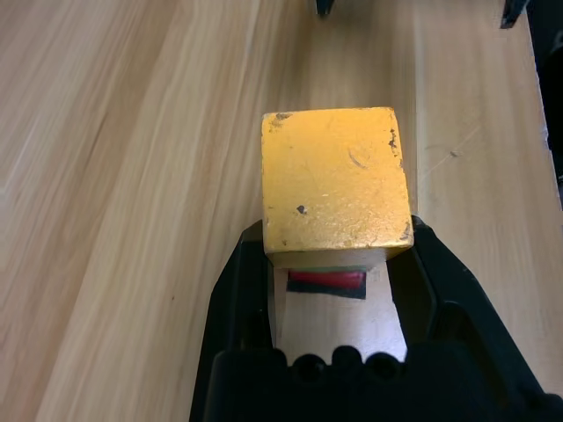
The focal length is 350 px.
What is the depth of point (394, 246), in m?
0.094
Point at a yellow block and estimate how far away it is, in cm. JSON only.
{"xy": [336, 185], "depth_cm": 9.8}
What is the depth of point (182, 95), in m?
0.269
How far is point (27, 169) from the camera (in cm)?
25.3
